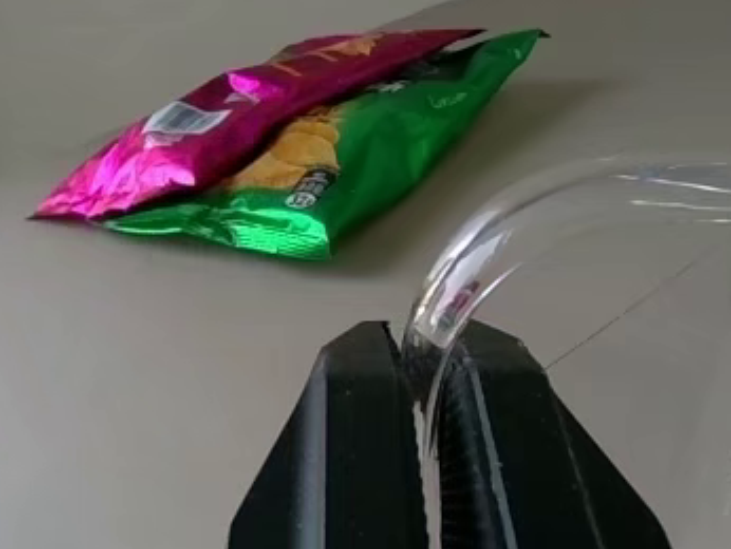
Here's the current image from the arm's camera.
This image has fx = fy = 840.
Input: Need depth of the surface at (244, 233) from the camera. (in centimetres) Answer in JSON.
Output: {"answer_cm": 33.3}
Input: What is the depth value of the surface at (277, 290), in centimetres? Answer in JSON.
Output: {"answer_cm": 31.1}
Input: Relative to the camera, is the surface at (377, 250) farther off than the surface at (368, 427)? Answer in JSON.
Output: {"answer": true}
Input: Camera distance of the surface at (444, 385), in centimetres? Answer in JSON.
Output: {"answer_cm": 8.3}
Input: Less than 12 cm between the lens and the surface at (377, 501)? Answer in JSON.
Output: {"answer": true}
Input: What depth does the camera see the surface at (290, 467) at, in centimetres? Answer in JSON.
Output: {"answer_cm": 6.9}
